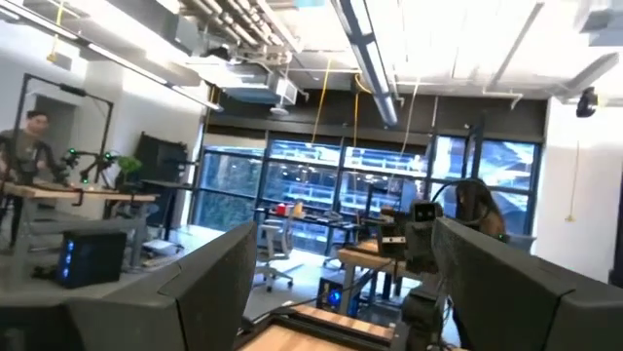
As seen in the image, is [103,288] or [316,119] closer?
[103,288]

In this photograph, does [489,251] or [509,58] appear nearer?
[489,251]

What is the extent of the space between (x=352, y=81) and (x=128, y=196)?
11.308 ft

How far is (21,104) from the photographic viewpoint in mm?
3216

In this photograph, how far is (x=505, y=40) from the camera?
327.4 centimetres

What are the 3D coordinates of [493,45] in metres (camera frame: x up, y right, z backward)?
(1.451, 1.940, -3.399)

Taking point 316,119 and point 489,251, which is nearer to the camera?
point 489,251

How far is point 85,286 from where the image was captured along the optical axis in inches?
114.91

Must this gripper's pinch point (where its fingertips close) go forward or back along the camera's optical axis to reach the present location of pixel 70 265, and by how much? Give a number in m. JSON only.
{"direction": "forward", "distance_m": 2.704}

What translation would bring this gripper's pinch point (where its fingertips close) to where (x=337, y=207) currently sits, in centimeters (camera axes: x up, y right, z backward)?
(-42.5, 34.2, -485.3)

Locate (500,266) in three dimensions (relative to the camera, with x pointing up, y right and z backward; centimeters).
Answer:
(-2.0, 4.2, -7.1)

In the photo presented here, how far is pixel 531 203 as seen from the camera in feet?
13.730

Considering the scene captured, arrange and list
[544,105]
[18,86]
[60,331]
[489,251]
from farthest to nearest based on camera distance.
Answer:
[544,105]
[18,86]
[489,251]
[60,331]

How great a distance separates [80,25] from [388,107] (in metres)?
3.918

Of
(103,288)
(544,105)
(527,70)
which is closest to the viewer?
(103,288)

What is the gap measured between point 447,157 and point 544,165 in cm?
118.7

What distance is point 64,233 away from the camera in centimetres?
290.5

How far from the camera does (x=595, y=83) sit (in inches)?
137.97

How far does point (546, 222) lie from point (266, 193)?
3.931 metres

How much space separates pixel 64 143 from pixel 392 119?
4251 mm

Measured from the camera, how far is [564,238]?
12.255ft

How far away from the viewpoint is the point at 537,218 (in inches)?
151.94

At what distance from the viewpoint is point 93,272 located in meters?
2.976

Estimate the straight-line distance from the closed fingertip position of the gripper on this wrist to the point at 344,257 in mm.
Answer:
2059

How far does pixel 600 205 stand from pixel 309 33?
13.139 ft

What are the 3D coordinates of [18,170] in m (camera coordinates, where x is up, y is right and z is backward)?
(0.083, -2.829, -2.973)

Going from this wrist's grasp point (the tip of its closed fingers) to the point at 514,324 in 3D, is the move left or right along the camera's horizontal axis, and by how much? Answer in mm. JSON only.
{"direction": "right", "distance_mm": 33}
